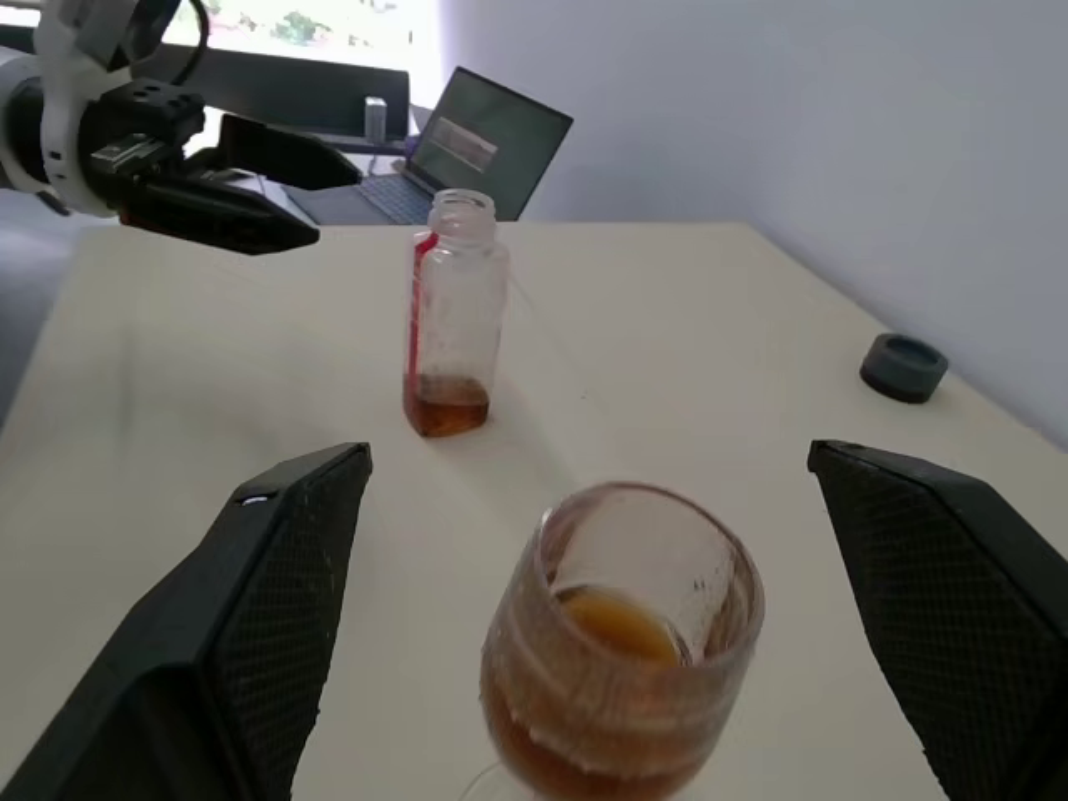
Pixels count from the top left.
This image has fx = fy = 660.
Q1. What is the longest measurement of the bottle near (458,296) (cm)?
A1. 15.9cm

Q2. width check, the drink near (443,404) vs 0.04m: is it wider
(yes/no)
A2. yes

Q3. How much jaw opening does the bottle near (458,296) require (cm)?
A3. 5.6cm

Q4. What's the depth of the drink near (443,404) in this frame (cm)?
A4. 42.7cm

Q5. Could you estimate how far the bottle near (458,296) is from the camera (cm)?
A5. 38.3cm

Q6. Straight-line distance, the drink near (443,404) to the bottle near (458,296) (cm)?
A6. 7.9cm

